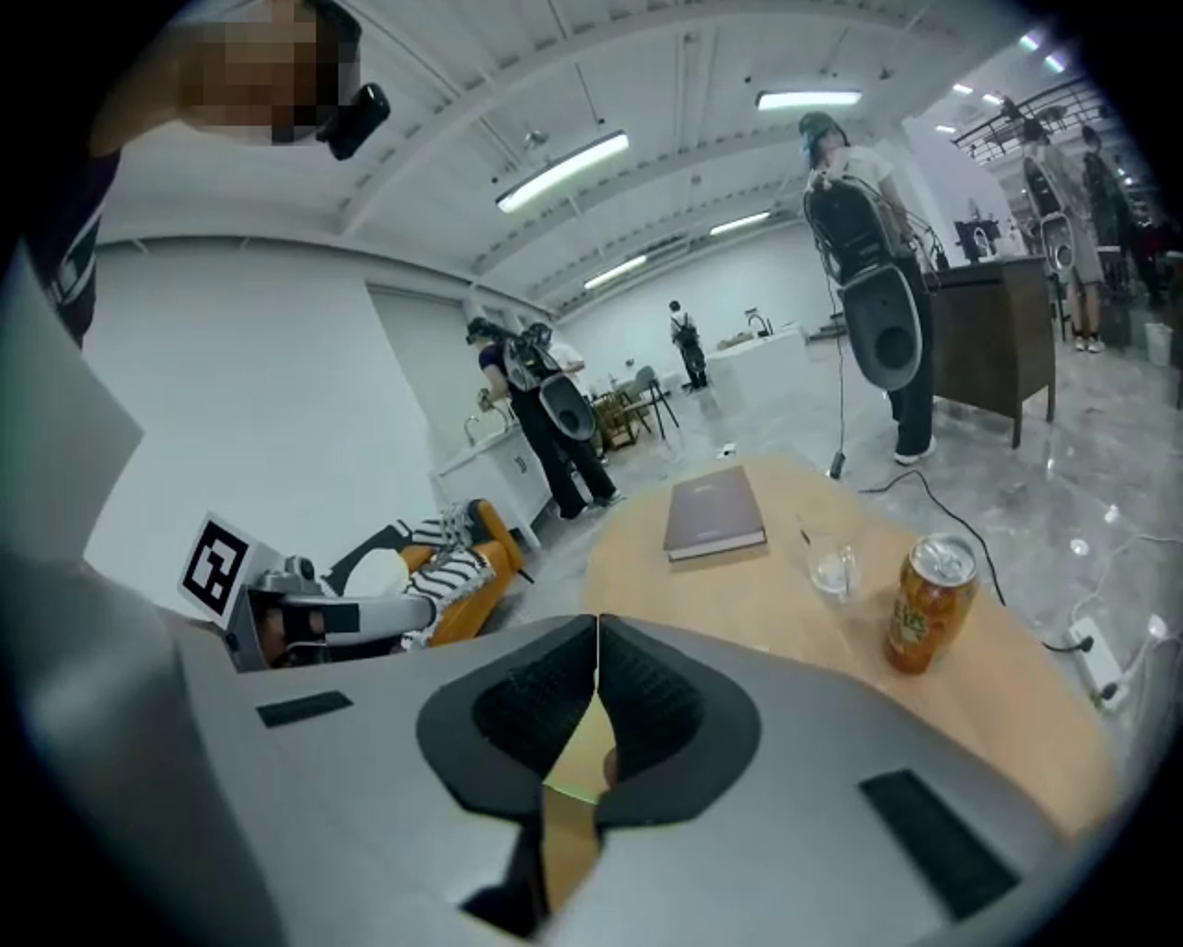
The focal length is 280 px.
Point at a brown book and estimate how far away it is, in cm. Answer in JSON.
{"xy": [716, 513], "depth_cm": 48.1}
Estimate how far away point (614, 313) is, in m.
4.86
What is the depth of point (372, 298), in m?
1.81
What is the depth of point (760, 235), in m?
3.99
